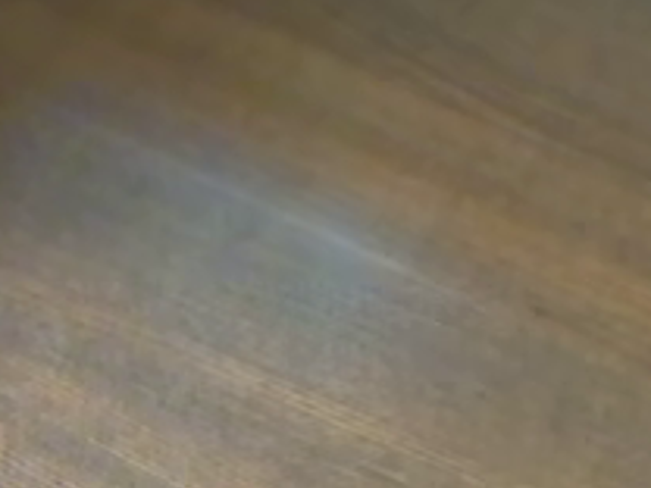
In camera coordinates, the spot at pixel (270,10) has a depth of 21.9 in.
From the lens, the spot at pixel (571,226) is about 18.9 in away.
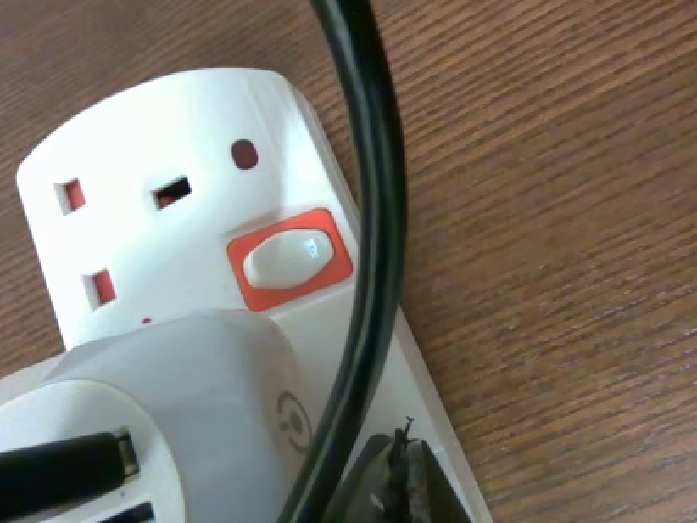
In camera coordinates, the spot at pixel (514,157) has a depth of 5.1 in.
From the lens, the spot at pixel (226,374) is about 3.5 in away.
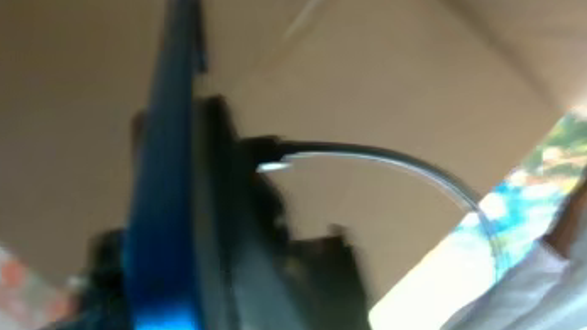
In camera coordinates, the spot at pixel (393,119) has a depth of 32.8 in.
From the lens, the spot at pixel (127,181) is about 34.4 in away.
